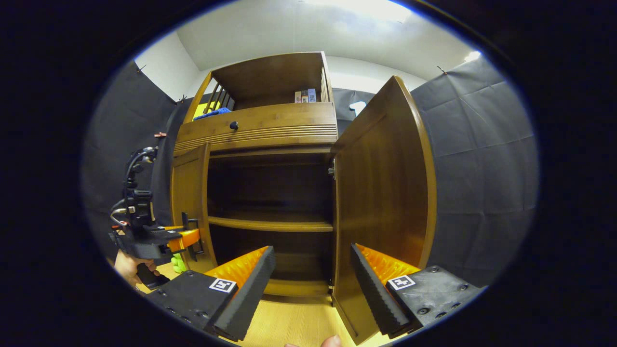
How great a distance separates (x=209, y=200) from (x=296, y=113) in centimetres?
59.0

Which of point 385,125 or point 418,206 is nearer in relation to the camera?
point 418,206

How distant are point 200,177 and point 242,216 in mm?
277

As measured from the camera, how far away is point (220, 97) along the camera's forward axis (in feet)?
2.427

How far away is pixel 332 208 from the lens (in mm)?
386

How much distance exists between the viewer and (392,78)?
10.7 centimetres

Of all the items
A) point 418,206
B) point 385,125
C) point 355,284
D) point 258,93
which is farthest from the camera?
point 258,93

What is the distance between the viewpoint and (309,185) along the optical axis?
0.751m

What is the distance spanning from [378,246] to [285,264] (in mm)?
590

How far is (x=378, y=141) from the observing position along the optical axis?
0.544 feet

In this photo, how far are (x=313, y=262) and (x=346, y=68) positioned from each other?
2.430 meters

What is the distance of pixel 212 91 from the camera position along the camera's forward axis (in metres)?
0.984

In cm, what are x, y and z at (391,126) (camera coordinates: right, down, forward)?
(8.4, -5.9, 13.4)

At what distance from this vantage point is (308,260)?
633 mm

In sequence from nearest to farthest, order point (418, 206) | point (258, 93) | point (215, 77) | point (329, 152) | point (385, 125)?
point (418, 206) < point (385, 125) < point (329, 152) < point (215, 77) < point (258, 93)

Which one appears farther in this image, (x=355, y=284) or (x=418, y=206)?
(x=355, y=284)

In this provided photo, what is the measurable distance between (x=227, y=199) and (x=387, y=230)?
0.802 metres

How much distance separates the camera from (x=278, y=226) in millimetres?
393

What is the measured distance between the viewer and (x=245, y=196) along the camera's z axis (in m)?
0.745

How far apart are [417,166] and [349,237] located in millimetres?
222

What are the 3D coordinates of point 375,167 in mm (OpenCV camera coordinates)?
(82, -14, 178)

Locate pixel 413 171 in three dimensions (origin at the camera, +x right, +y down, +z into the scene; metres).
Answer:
(0.086, -0.006, 0.107)

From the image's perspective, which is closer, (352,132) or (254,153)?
(352,132)
